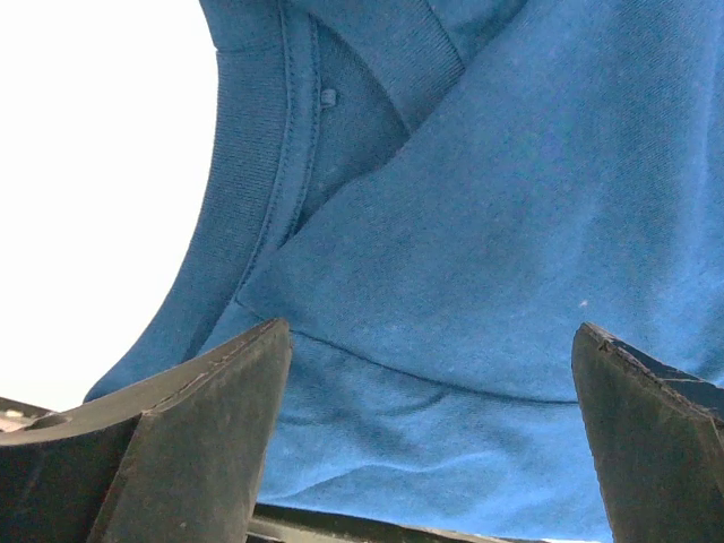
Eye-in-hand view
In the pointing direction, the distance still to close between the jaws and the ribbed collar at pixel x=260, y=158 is 3.1 cm.
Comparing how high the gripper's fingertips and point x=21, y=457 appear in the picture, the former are higher.
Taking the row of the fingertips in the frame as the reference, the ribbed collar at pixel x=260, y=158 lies above it.
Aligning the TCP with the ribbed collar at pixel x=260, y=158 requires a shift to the left.
